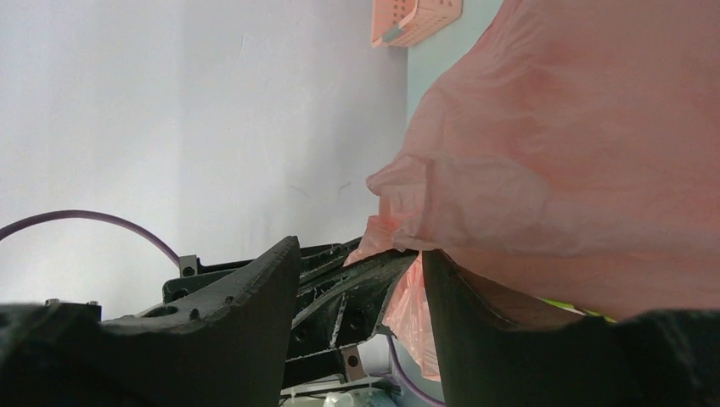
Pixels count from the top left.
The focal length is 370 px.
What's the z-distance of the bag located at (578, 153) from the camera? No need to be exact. That's 15 cm.
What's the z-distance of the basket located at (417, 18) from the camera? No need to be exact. That's 57 cm.
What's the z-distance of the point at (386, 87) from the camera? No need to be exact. That's 81 cm.
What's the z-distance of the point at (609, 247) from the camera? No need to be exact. That's 14 cm.
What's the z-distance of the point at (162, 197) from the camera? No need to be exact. That's 68 cm.
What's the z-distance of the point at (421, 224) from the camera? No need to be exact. That's 14 cm.
